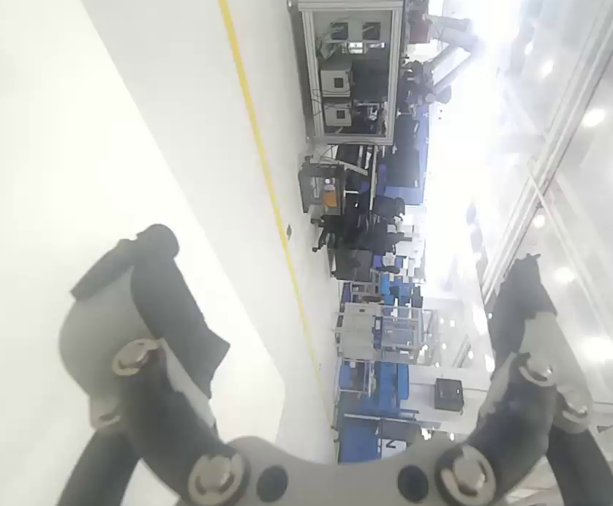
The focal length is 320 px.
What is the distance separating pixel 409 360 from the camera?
5.85 meters

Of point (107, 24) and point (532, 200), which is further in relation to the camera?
point (532, 200)

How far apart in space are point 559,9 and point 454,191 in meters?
2.35

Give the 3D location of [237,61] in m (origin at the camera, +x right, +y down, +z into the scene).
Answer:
(-0.365, -1.083, 1.911)

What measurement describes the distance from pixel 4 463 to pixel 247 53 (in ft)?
7.22

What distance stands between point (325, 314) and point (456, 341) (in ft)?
9.03

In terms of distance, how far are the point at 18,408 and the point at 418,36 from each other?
12.154 feet

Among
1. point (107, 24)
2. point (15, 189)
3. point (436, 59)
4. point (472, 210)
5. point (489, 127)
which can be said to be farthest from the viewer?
point (472, 210)

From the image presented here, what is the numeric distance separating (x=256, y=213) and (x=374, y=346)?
4248mm

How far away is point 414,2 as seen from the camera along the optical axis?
298.1cm

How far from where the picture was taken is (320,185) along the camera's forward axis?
3.24 metres

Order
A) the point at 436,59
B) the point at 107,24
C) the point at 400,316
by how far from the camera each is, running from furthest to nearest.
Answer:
1. the point at 400,316
2. the point at 436,59
3. the point at 107,24

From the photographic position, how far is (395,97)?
3010 mm

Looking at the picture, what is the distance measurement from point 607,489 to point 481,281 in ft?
18.91

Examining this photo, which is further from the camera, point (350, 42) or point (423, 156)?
point (423, 156)

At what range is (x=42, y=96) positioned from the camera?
0.882 ft

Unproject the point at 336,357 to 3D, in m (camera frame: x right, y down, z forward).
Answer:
(0.606, 1.900, 5.944)

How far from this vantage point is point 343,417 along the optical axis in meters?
5.81

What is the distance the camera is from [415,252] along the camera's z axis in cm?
504.0

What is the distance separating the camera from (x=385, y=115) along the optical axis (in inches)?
122.69

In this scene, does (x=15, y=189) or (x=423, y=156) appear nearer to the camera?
(x=15, y=189)

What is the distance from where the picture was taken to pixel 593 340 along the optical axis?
2.90 meters

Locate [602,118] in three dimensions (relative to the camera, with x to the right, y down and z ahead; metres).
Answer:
(2.795, -1.274, 2.688)
